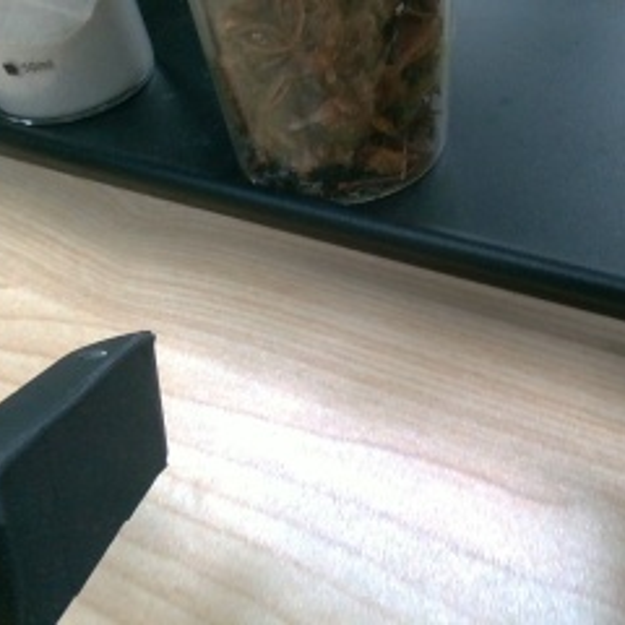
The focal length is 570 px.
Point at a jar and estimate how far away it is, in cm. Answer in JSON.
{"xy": [329, 69], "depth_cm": 13.0}
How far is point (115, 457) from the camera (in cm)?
7.5
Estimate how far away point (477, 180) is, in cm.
16.1
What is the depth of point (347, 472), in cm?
11.9
